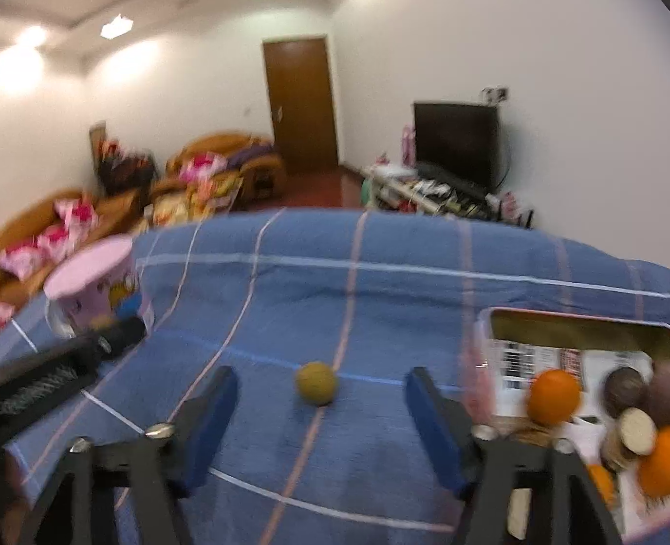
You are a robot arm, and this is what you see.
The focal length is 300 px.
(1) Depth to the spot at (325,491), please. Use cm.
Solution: That's 12.3 centimeters.
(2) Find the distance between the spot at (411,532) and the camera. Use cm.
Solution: Roughly 9.9 centimeters.
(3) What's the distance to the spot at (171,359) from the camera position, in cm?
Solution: The depth is 20.8 centimeters.
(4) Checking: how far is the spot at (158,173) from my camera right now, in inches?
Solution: Depth: 137.3 inches.
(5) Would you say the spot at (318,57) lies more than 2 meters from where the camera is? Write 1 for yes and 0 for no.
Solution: 1
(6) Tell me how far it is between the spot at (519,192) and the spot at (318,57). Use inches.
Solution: About 138.0 inches, straight-line.
